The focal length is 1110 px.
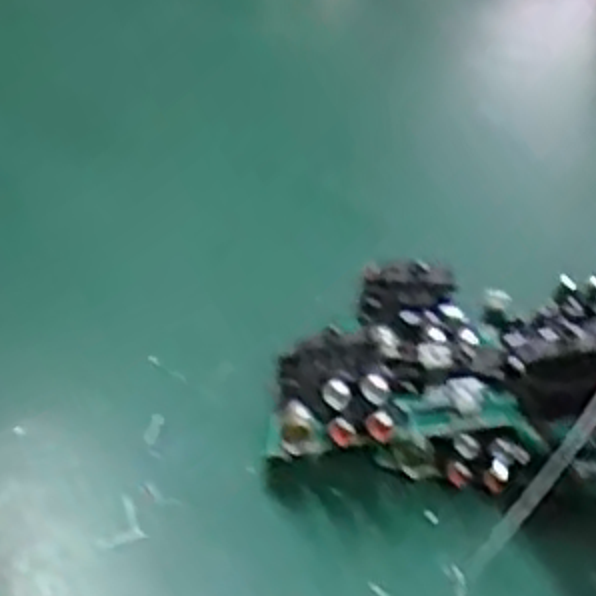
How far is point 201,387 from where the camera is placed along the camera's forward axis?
1.531ft

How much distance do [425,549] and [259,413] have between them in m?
0.09

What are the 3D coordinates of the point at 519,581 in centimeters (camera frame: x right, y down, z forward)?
(7.9, 10.0, 40.5)

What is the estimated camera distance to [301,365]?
1.452ft

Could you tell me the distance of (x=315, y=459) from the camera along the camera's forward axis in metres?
0.43

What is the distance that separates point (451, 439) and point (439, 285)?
3.92 inches

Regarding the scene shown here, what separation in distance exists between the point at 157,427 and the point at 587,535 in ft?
0.56

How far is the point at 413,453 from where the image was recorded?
0.42 metres

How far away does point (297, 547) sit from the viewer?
41.2 cm

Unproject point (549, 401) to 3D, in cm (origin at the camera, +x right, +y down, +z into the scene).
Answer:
(9.1, 3.7, 40.5)

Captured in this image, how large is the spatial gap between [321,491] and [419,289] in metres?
0.11

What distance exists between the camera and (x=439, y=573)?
0.41 meters

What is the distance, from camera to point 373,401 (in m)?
0.41

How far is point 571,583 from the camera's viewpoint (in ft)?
1.32

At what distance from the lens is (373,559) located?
0.41 meters

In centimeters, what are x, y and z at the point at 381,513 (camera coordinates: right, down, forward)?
(3.2, 8.0, 42.8)

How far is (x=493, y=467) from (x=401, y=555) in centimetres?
4.8
